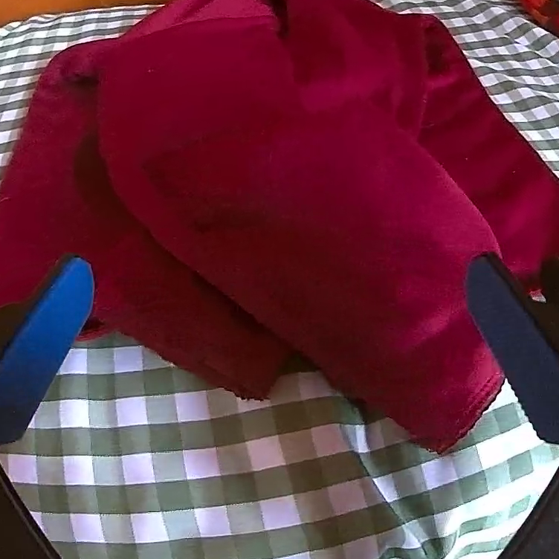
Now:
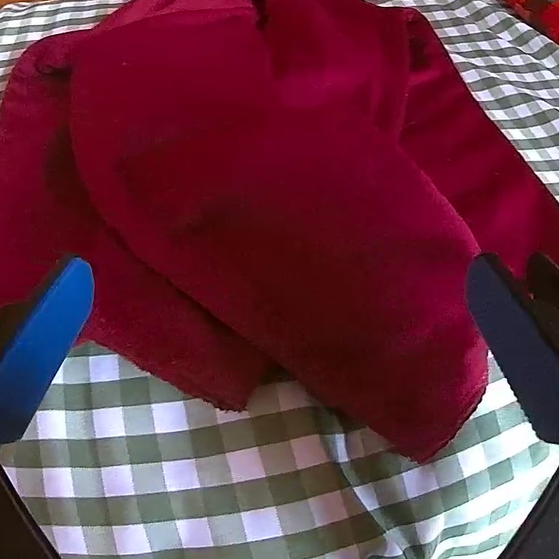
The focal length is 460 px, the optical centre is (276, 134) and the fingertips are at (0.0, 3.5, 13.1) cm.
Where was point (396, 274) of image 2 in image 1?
[415, 269]
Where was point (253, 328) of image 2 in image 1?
[277, 321]
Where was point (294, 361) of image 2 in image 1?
[316, 352]
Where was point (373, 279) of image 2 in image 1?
[392, 271]
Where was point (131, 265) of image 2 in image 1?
[156, 261]
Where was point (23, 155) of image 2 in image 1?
[51, 158]
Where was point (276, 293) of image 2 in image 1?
[298, 285]
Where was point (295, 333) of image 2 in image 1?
[316, 326]
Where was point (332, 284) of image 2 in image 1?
[352, 275]
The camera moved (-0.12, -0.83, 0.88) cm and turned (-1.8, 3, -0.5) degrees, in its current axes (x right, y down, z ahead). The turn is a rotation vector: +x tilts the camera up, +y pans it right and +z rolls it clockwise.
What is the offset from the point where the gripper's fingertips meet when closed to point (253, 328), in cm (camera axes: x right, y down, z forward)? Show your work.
Same point in image 1: (277, 321)
Lens distortion: too large to triangulate
Estimated depth ≈ 18.2 cm
Right of the camera ≈ -1.0 cm
Down from the camera ≈ 8.2 cm
From the fingertips = (right, down, depth) − fingertips = (-1.0, 8.2, 18.2) − (0.0, 3.5, 13.1) = (-1.0, 4.7, 5.1) cm
If I closed now, would that point be between the fingertips? no
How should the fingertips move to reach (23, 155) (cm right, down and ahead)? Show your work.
Same point in image 1: (51, 158)
Lens distortion: too large to triangulate
Estimated depth ≈ 27.5 cm
Right of the camera ≈ -17.0 cm
Down from the camera ≈ 1.5 cm
From the fingertips = (right, down, depth) − fingertips = (-17.0, 1.5, 27.5) − (0.0, 3.5, 13.1) = (-17.0, -2.0, 14.4) cm
If I closed now, would that point be between the fingertips? no
